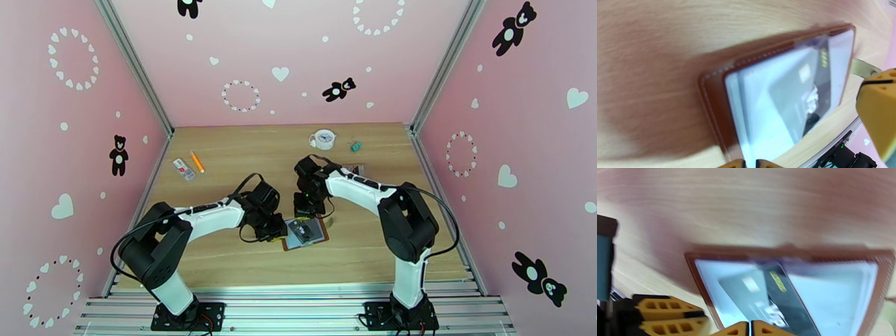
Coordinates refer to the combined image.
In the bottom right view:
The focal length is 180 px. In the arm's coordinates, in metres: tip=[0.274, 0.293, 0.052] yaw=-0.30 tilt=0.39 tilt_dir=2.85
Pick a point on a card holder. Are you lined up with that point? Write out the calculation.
Card holder: at (886, 275)
Going straight down, the gripper lands at: (773, 282)
Gap right in the image ~ 0.080 m
Gap up in the image ~ 0.020 m
Image right, in the arm's axes = (cos(yaw), sin(yaw)) = (cos(-0.30), sin(-0.30)) = (0.955, -0.296)
Image up, in the arm's axes = (-sin(yaw), cos(yaw)) = (0.296, 0.955)
Move = gap right * image right + gap up * image up = 0.080 * (0.955, -0.296) + 0.020 * (0.296, 0.955) = (0.082, -0.005) m
New position = tip + move = (0.274, 0.293) + (0.082, -0.005) = (0.356, 0.288) m
Length of the move = sqrt(0.082**2 + (-0.005)**2) = 0.082 m
Lined up (within 0.02 m)? 0.082 >= 0.02, so no
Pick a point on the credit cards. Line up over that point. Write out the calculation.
Credit cards: at (771, 296)
Going straight down, the gripper lands at: (773, 282)
Gap right in the image ~ 0.000 m
Gap up in the image ~ -0.013 m
Image right, in the arm's axes = (cos(yaw), sin(yaw)) = (cos(-0.30), sin(-0.30)) = (0.955, -0.296)
Image up, in the arm's axes = (-sin(yaw), cos(yaw)) = (0.296, 0.955)
Move = gap right * image right + gap up * image up = 0.000 * (0.955, -0.296) + (-0.013) * (0.296, 0.955) = (-0.004, -0.012) m
New position = tip + move = (0.274, 0.293) + (-0.004, -0.012) = (0.270, 0.281) m
Length of the move = sqrt((-0.004)**2 + (-0.012)**2) = 0.013 m
Already lined up (within 0.02 m)? 0.013 < 0.02, so yes
